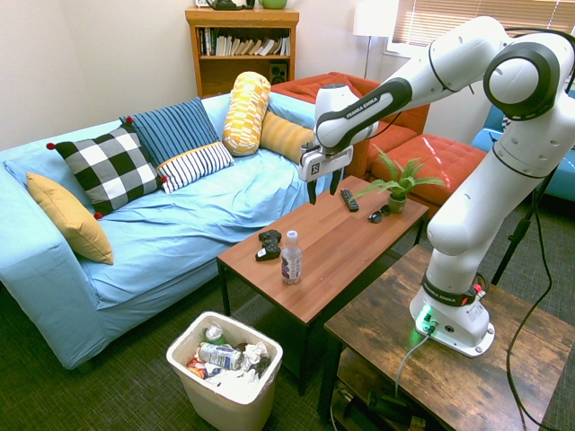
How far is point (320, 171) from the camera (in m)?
1.029
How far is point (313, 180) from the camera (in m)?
1.037
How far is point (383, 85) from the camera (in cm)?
73.4
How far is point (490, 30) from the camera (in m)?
0.615
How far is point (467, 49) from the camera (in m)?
0.635
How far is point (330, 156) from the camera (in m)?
1.013
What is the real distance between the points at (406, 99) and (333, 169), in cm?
37.4
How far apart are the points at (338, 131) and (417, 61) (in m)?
0.214
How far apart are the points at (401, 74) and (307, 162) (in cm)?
34.2
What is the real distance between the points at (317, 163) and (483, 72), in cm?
46.2
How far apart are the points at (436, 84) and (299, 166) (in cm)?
41.6
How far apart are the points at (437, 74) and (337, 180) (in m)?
0.476
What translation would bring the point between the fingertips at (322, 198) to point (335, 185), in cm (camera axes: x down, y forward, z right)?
-4.2, -0.7, 3.9
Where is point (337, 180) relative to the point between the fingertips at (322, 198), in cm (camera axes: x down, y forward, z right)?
-5.8, -1.4, 4.3
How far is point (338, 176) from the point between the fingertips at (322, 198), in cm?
8.5
